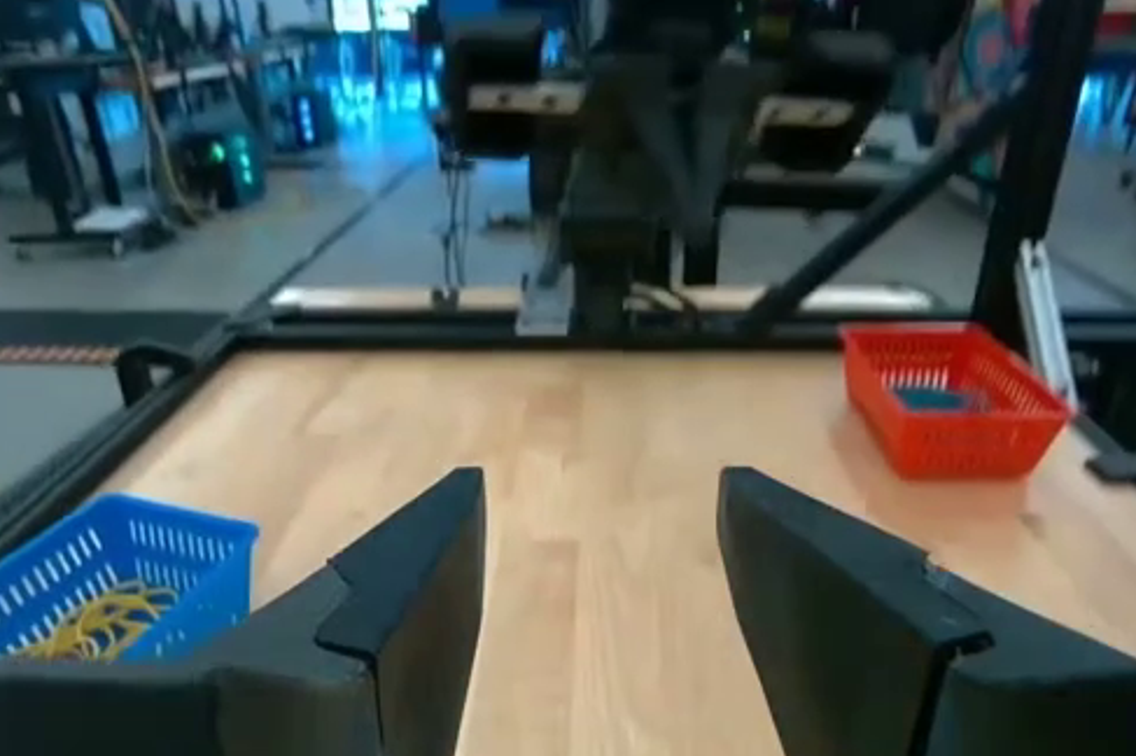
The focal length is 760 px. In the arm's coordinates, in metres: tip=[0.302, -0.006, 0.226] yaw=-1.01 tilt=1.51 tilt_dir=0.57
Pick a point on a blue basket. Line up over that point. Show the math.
Blue basket: at (180, 549)
Going straight down, the gripper lands: below the picture
Offset right in the picture ≈ -0.217 m
Offset up in the picture ≈ 0.252 m
Picture right, in the arm's axes = (cos(yaw), sin(yaw)) = (cos(-1.01), sin(-1.01)) = (0.532, -0.847)
Picture up, in the arm's axes = (-sin(yaw), cos(yaw)) = (0.847, 0.532)
Move = offset right × picture right + offset up × picture up = -0.217 × (0.532, -0.847) + 0.252 × (0.847, 0.532) = (0.098, 0.318) m
Goal = tip + move = (0.302, -0.006) + (0.098, 0.318) = (0.400, 0.312) m
Length of the move = √(0.098² + 0.318²) = 0.333 m
Already lined up (within 0.02 m)? 0.333 ≥ 0.02, so no
